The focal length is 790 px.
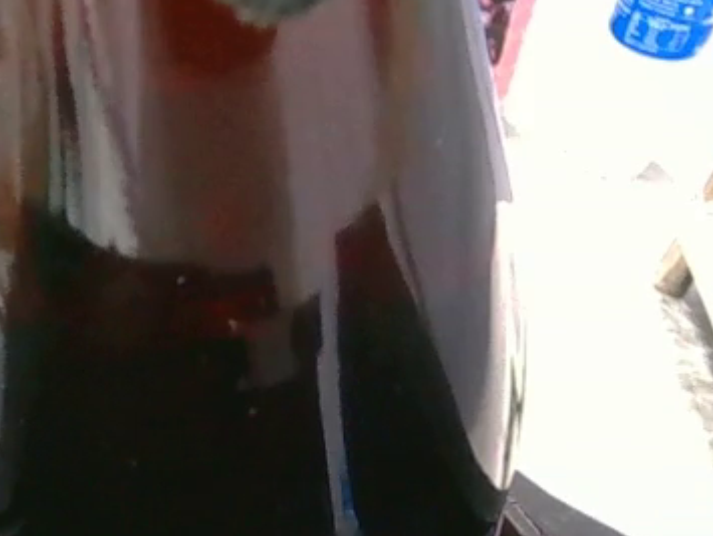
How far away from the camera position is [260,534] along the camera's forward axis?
0.067 m

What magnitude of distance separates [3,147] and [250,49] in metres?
0.020

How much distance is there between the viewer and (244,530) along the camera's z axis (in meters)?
0.066

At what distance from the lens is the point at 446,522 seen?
0.077 metres

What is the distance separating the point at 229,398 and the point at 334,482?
13 millimetres

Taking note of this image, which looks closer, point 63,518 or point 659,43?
point 63,518

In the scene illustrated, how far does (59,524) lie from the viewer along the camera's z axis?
2.71 inches

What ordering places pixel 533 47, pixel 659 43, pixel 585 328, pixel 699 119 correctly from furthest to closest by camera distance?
pixel 533 47 → pixel 699 119 → pixel 659 43 → pixel 585 328

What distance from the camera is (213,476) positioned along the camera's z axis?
0.064 m

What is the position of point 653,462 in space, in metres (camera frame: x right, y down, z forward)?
(0.159, 0.105, 0.429)

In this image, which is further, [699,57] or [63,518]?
[699,57]

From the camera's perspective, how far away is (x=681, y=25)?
0.514m

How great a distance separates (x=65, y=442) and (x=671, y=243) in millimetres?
505

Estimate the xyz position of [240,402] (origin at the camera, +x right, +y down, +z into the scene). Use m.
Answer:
(-0.009, 0.011, 0.062)

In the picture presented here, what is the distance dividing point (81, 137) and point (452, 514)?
50 mm

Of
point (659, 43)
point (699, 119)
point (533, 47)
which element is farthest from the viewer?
point (533, 47)

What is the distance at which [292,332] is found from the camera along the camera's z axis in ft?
0.199

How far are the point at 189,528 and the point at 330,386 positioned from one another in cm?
1.8

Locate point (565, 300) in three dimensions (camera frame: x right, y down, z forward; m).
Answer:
(0.130, 0.021, 0.506)

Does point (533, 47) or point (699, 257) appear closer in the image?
point (699, 257)

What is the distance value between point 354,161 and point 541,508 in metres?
0.061

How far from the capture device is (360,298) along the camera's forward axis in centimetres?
6.2

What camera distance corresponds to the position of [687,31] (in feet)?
1.693
